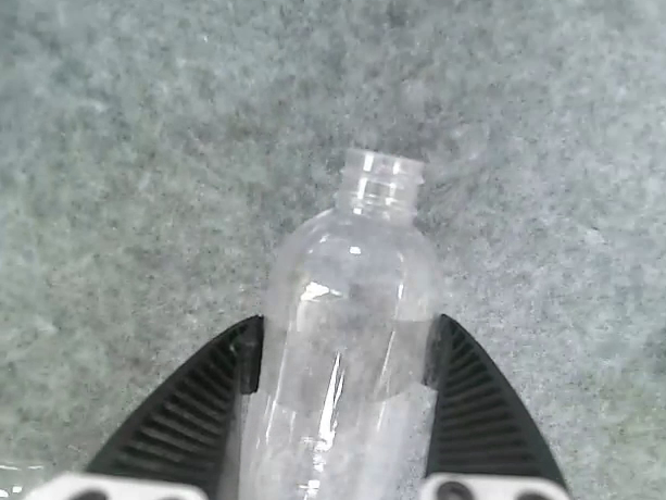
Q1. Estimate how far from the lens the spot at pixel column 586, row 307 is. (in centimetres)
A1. 18 cm

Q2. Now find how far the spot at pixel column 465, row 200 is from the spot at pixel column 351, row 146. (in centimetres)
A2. 4 cm

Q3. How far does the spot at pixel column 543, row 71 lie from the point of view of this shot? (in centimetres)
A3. 16 cm

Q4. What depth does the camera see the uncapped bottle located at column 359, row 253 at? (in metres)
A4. 0.15 m

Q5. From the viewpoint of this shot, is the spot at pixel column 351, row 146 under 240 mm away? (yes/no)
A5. yes

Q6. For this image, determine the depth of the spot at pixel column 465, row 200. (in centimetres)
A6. 16 cm

